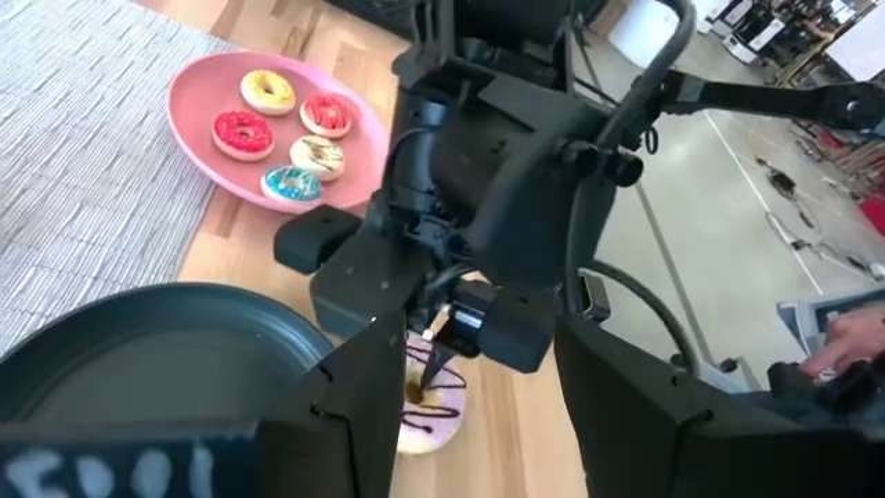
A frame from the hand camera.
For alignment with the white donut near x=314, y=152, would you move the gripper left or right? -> left
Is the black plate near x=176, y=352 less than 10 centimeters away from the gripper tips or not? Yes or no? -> no
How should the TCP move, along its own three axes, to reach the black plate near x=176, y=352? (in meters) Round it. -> left by 0.18 meters, then down by 0.10 meters, then forward by 0.14 meters
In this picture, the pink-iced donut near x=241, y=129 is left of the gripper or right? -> left
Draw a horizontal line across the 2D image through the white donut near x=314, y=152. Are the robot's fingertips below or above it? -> below
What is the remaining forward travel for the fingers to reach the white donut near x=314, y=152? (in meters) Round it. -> 0.32 meters
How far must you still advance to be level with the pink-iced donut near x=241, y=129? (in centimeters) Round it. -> 30 centimeters
